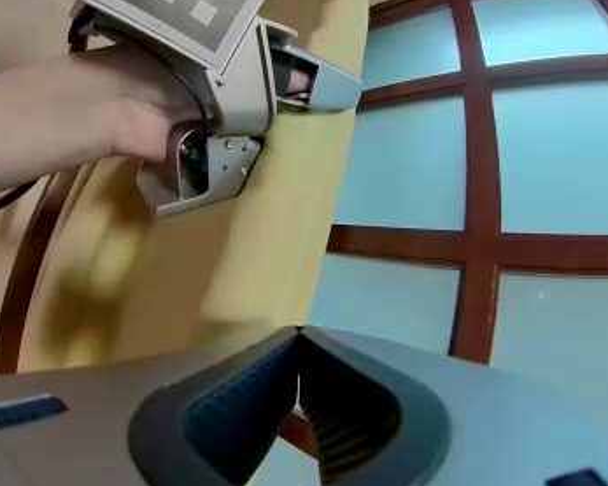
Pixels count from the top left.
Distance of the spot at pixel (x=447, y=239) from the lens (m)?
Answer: 0.306
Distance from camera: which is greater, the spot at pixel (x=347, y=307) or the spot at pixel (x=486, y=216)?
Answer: spot at pixel (x=347, y=307)
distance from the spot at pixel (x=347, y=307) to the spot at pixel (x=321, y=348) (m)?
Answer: 0.274
